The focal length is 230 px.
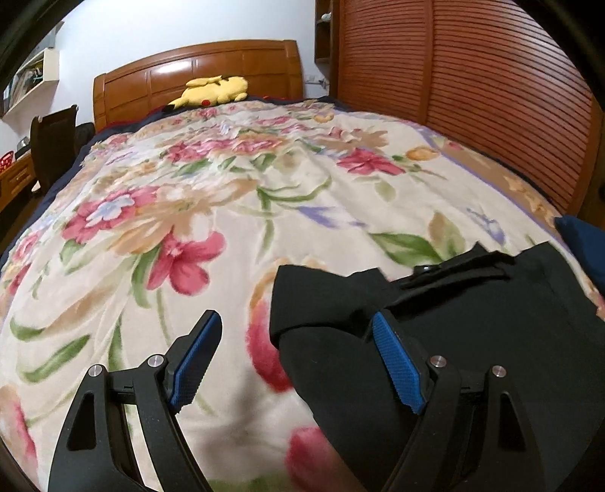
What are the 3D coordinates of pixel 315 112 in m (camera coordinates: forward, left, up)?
(0.913, -0.082, 0.638)

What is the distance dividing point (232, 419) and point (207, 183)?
1.192 feet

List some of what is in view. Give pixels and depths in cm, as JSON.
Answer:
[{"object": "wooden headboard", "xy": [197, 71], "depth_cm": 104.3}, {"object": "floral blanket", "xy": [212, 196], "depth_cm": 33.7}]

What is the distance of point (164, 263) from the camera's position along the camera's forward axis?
0.229 meters

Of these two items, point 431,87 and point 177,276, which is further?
point 431,87

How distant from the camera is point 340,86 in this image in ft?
3.661

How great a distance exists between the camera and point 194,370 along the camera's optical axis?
0.078 meters

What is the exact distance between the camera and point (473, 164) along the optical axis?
15.95 inches

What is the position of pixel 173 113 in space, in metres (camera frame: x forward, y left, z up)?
(0.969, 0.668, 0.764)

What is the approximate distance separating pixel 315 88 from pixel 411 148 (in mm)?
1391

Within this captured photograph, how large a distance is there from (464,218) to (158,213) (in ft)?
1.533

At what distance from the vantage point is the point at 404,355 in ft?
0.255

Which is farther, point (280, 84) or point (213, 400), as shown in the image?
point (280, 84)

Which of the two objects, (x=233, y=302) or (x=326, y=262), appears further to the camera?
(x=326, y=262)

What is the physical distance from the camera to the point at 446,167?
1.382ft

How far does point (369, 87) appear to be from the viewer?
3.012ft

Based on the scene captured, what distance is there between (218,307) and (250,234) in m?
0.101

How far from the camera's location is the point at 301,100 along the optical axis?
1247 millimetres
